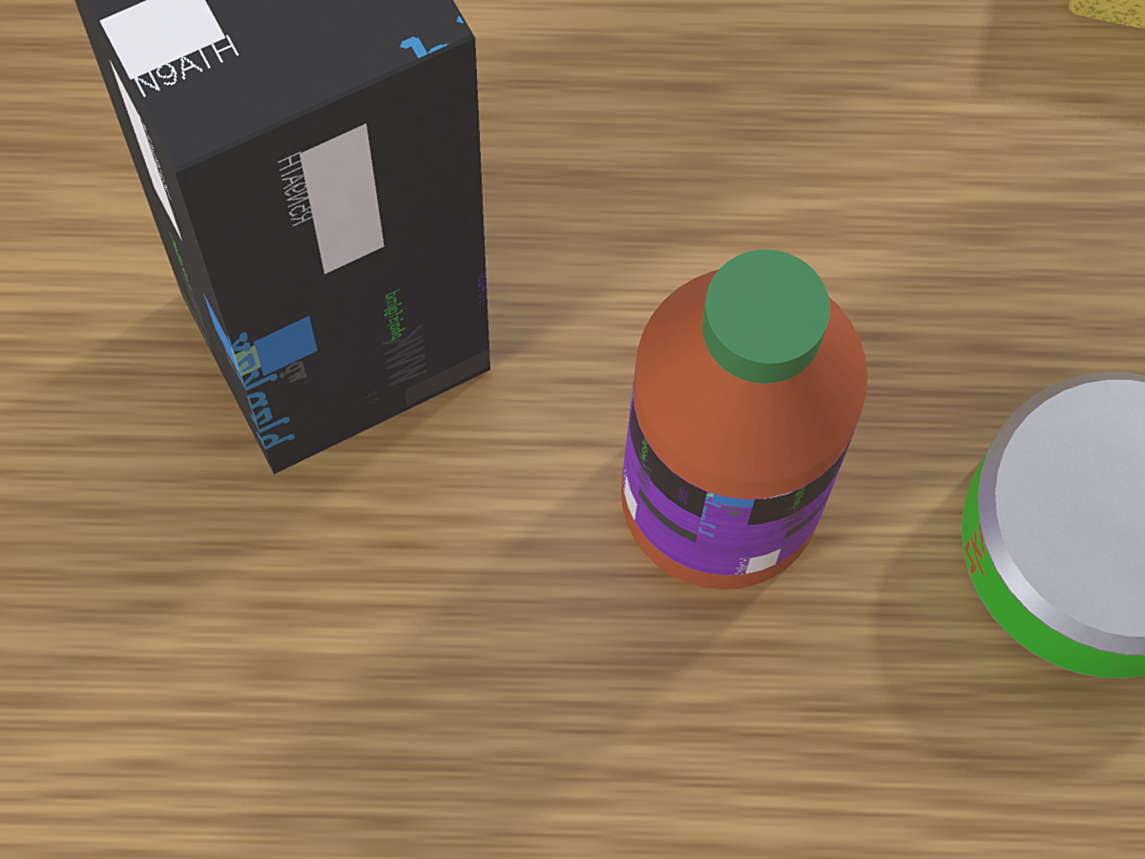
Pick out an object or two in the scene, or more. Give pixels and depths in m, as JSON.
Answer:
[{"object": "bottle", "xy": [739, 420], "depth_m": 0.549}]

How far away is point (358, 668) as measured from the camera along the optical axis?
64.1cm

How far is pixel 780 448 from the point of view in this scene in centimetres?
55.5

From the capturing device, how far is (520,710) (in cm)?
63.7

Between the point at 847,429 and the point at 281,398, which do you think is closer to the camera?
the point at 847,429

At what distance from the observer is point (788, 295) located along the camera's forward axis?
533 mm

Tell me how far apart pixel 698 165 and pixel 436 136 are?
0.19 meters

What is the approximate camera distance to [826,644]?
2.119 ft

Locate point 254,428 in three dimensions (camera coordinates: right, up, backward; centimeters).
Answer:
(-9.3, 0.0, -64.4)

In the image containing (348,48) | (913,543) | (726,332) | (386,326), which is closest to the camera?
(348,48)

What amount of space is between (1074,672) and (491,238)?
22.1 cm

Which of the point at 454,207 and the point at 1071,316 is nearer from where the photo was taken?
the point at 454,207

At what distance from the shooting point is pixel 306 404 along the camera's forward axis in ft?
2.05

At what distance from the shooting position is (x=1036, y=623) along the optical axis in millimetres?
621

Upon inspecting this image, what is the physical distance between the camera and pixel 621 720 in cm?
63.7

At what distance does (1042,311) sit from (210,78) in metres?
0.30

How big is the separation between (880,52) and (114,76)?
290 millimetres

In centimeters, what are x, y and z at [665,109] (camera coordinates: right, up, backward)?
(3.0, 10.3, -70.7)
